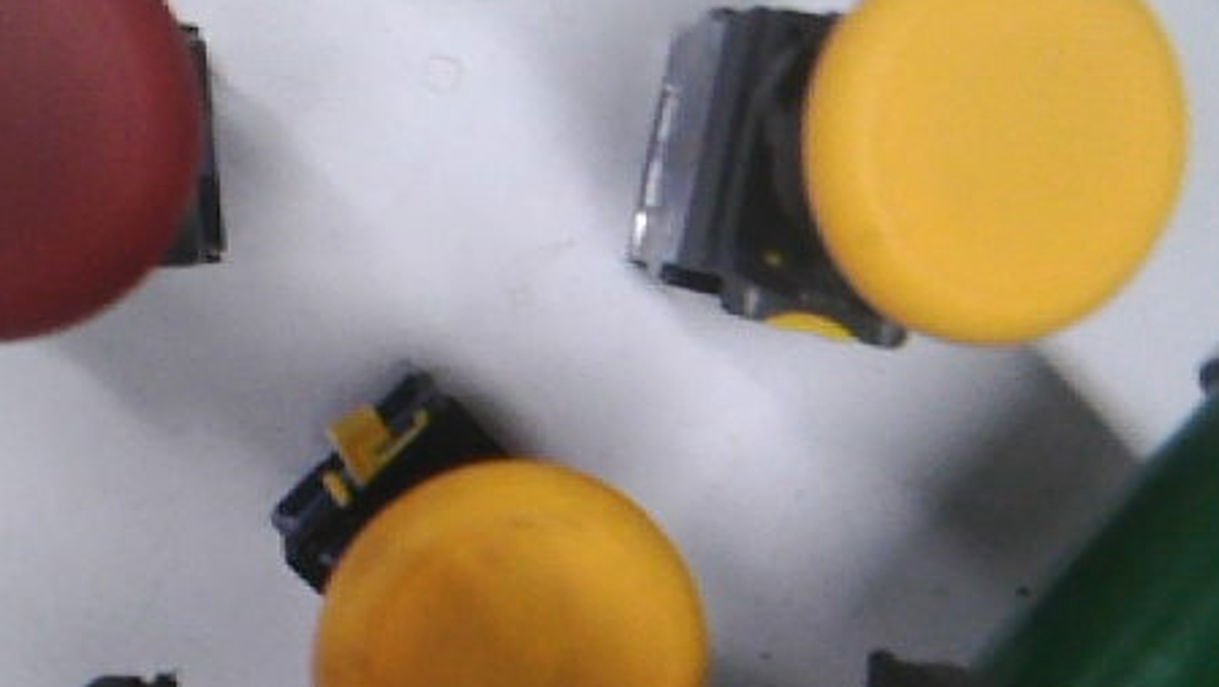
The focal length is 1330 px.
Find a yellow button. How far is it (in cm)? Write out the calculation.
Position in the image: (995, 101)
Edges: (804, 137), (1187, 137)
Size in the image = 1187 - 804 = 383 px
True size ≈ 3.8 cm
Depth = focal length × true size / size in the image = 1330 × 3.8 / 383 = 13.2 cm
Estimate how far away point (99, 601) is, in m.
0.191
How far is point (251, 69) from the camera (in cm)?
18.4
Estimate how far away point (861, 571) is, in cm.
21.3
